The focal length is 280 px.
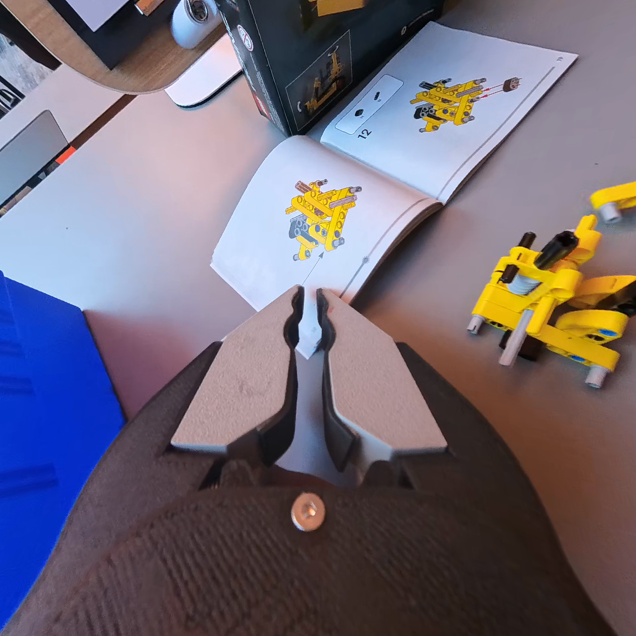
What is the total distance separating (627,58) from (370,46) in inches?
5.73

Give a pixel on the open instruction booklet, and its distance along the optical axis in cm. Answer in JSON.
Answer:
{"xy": [266, 212], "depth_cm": 17.3}

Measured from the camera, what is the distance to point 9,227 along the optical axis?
272mm

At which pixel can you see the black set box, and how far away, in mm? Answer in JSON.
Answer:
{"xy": [303, 35], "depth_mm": 155}

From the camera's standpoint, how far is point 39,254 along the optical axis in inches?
9.75

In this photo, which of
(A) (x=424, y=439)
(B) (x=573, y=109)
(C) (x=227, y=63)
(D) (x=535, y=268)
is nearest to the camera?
(A) (x=424, y=439)

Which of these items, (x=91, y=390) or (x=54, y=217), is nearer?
(x=91, y=390)

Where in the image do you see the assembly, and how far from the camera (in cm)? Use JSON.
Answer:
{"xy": [542, 299], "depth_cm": 11.1}

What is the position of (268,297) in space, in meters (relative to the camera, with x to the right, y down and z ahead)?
(-0.030, -0.012, 0.171)

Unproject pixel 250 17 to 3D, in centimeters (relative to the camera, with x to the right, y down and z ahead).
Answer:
(-3.3, -14.6, 13.5)

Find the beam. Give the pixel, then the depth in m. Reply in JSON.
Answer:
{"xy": [622, 198], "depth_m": 0.130}

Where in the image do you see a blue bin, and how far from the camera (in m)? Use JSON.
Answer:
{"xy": [23, 379], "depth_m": 0.133}

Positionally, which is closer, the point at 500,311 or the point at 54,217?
the point at 500,311

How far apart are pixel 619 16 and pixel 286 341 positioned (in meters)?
0.274

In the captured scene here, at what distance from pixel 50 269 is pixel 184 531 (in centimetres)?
29.4

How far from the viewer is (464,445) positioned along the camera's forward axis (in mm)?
65

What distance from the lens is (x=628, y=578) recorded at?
0.104m

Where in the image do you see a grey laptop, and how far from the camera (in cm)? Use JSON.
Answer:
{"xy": [16, 154], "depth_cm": 31.1}

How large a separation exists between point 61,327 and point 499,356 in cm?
25.7

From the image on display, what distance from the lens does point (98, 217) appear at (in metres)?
0.242

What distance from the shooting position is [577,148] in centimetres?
15.3

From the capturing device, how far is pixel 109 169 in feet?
0.845

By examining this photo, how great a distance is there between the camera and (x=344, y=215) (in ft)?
0.501
